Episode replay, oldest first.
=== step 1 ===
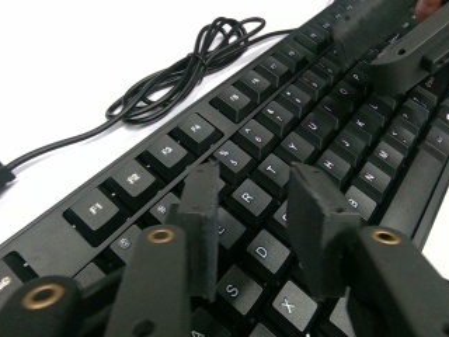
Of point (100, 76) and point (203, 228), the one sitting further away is point (100, 76).
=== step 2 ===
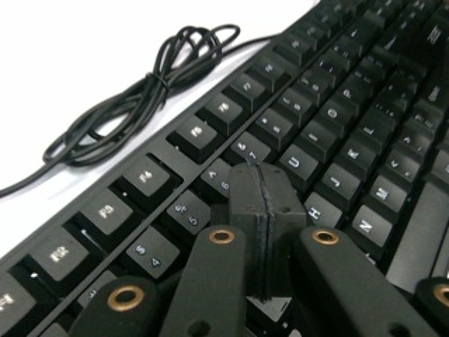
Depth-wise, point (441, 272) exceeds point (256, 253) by 4.3 centimeters.
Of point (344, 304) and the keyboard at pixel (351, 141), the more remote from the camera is the keyboard at pixel (351, 141).
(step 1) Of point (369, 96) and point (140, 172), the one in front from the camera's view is point (140, 172).
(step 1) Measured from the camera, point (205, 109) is 15.6 centimeters away.
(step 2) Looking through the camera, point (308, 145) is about 13.8 centimeters away.
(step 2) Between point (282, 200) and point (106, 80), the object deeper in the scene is point (106, 80).
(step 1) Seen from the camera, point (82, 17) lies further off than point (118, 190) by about 8.4 centimeters.
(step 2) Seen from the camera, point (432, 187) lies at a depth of 13.5 centimeters.
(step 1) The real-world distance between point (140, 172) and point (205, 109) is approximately 4.9 centimeters.
